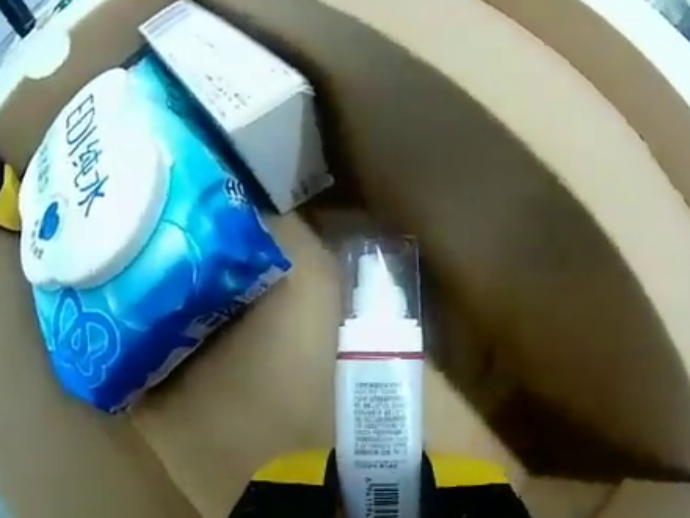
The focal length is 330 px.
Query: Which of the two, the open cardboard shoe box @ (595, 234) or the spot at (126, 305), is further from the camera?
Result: spot at (126, 305)
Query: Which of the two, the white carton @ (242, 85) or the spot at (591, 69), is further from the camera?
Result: spot at (591, 69)
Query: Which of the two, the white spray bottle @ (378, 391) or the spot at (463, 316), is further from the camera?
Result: spot at (463, 316)
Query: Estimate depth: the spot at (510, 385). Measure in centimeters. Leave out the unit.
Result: 11.4
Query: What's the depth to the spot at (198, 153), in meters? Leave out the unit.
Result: 0.096
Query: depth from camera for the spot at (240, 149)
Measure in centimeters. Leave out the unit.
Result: 9.0
